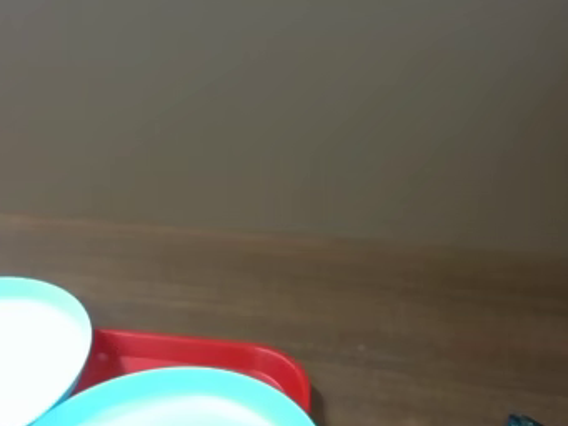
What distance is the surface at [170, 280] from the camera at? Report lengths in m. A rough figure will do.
Close to 0.53 meters.
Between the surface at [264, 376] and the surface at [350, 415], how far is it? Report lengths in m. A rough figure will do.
~0.07 meters
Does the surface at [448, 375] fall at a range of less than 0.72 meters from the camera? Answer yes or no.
yes
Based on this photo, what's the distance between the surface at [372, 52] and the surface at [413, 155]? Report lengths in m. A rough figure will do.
About 0.12 meters apart.
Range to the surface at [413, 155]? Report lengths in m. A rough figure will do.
Its depth is about 0.59 meters.
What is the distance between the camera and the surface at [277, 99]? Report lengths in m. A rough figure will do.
It's about 0.59 meters away.
